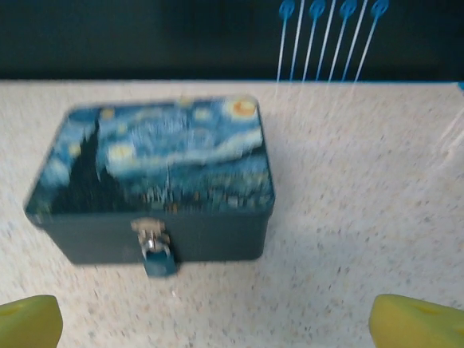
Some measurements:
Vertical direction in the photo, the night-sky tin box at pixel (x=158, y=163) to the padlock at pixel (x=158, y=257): down.
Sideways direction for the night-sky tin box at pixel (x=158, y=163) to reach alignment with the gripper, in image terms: right.
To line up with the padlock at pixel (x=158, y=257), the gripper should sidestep left.
